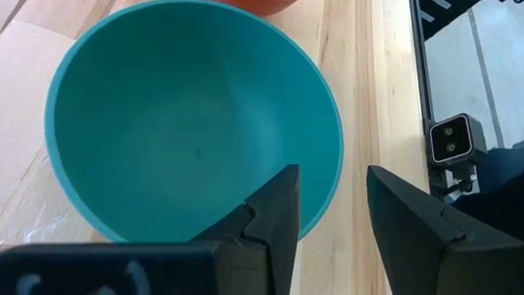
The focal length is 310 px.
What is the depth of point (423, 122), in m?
0.36
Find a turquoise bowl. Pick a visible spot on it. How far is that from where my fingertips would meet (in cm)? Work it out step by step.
Where the fingertips would meet: at (335, 178), depth ≈ 11.0 cm
Turquoise bowl: at (192, 104), depth ≈ 22.3 cm
Ahead = object depth − fingertip depth = 22.3 − 11.0 = 11.3 cm
Right of the fingertips ≈ -9.1 cm
Down from the fingertips ≈ -3.3 cm
Distance = √(ahead² + right² + down²) = √(11.3² + (-9.1)² + (-3.3)²) = 14.9 cm
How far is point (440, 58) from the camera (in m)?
2.06
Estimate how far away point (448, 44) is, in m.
2.19
